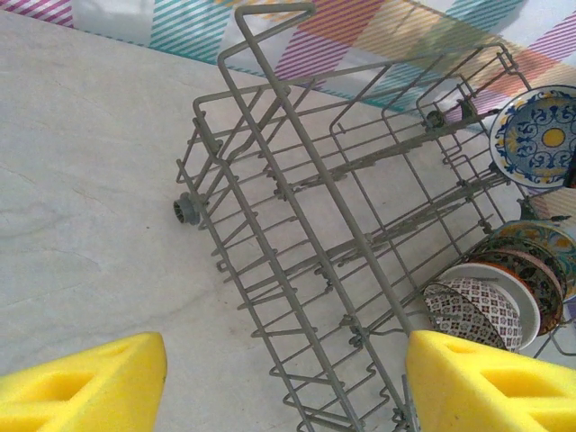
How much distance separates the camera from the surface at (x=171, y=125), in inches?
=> 16.8 in
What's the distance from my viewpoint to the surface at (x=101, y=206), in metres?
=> 0.361 m
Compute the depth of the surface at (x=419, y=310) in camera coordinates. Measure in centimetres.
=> 47.4 cm
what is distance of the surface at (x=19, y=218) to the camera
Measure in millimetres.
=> 327 mm
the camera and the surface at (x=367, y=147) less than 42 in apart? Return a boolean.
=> True
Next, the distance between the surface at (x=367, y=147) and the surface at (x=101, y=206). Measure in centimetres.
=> 38.4 cm
